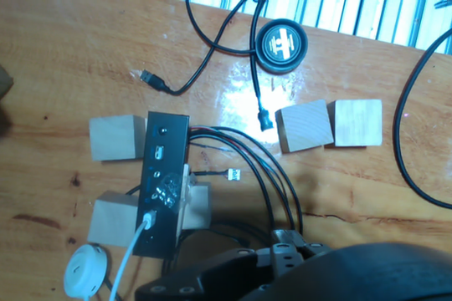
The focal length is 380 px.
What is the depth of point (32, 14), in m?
0.465
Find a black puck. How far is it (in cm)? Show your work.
Location: (281, 37)
Edge pixels: (281, 19), (281, 73)
Span in pixels = 73 - 19 = 54 px
Real span ≈ 6.1 cm
Depth = focal length * real span / span in pixels = 380 * 6.1 / 54 = 42.9 cm
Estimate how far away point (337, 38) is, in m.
0.453
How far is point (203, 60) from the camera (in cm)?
45.9
